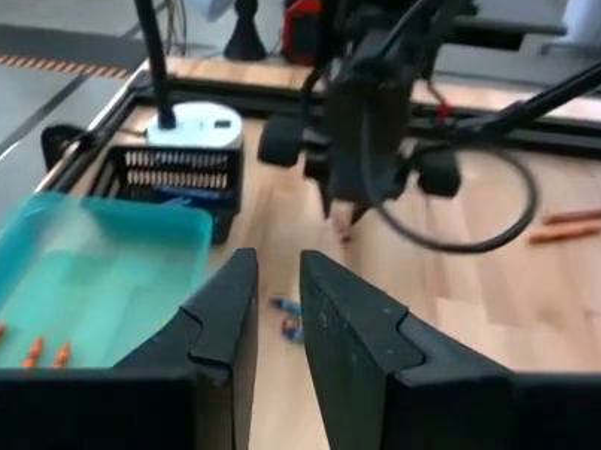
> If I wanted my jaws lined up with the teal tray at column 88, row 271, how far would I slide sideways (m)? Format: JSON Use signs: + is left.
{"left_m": 0.154}
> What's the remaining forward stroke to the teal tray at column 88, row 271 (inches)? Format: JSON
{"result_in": 12.3}
